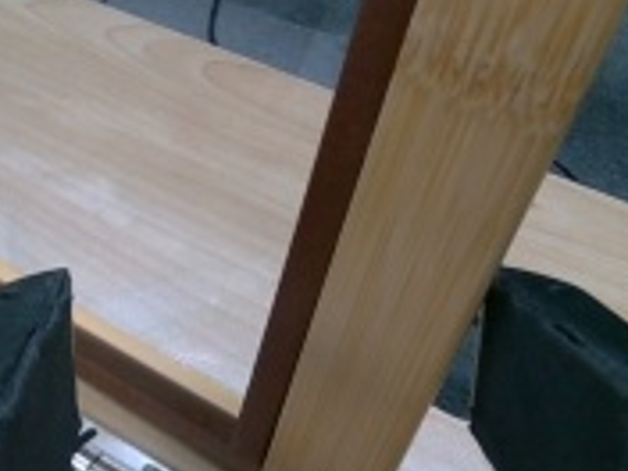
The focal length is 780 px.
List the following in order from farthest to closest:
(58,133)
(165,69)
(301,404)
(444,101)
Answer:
(165,69), (58,133), (301,404), (444,101)

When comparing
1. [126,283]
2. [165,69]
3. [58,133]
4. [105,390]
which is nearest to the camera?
[105,390]

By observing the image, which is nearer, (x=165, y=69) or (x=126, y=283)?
(x=126, y=283)

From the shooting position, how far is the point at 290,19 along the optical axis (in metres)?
1.421

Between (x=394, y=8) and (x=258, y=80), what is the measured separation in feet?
0.799

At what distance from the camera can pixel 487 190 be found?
8.1cm

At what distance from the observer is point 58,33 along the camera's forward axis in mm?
324

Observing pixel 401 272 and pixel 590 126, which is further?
pixel 590 126

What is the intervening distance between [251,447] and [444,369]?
3.7cm

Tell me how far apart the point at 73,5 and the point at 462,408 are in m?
0.238

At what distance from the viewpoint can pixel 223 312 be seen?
245 millimetres

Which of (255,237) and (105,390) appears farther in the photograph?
(255,237)

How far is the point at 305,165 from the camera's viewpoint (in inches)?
11.37

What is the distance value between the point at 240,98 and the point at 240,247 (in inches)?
2.96

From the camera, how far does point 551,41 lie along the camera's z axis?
7.4 centimetres

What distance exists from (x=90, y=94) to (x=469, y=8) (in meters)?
0.252

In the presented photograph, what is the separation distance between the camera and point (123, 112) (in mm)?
298

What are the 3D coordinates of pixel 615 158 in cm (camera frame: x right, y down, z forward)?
(45.7, -11.6, 127.4)

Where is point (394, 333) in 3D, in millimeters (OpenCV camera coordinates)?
(9, 12, 94)

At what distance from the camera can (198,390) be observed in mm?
126

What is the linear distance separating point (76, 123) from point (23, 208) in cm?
4.6

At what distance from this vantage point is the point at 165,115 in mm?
298

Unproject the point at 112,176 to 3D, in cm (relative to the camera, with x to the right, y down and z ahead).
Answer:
(-7.4, -2.1, 27.6)
